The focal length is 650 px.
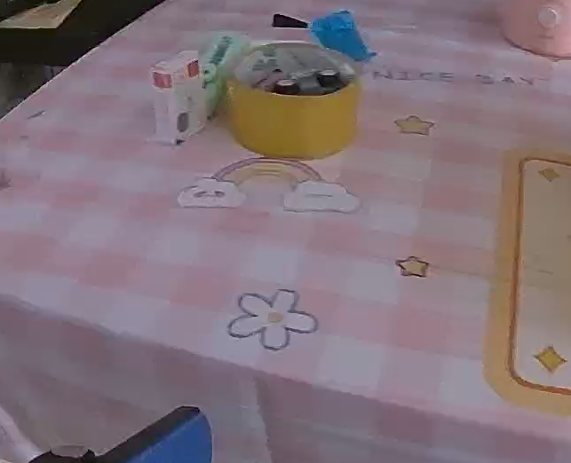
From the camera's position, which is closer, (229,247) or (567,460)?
(567,460)

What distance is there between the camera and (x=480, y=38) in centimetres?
57.4

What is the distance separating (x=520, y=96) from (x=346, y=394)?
313mm

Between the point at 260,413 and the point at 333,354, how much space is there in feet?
0.15

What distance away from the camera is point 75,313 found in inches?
12.55

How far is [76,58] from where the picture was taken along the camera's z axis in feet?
1.98

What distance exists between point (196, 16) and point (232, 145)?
24.9 cm

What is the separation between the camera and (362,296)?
0.32m

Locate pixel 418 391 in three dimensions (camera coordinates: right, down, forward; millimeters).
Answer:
(56, 69, 275)

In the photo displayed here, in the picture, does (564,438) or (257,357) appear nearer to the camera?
(564,438)

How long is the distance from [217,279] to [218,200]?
0.07 metres

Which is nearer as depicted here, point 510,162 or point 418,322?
point 418,322

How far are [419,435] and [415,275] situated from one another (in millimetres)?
87

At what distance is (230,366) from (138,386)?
63mm

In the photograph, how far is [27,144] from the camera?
17.61 inches

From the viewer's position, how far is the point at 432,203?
379 mm

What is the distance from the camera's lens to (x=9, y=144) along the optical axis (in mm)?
447

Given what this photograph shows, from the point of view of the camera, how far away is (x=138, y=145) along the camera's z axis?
0.44 m

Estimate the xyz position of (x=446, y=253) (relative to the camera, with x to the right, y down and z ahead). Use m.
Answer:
(0.085, 0.011, 0.343)

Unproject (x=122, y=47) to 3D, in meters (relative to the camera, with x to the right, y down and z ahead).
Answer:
(-0.150, -0.163, 0.569)

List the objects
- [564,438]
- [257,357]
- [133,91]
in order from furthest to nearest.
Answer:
[133,91]
[257,357]
[564,438]

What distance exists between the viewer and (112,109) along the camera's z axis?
47.8 cm

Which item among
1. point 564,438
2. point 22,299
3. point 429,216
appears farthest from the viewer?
point 429,216
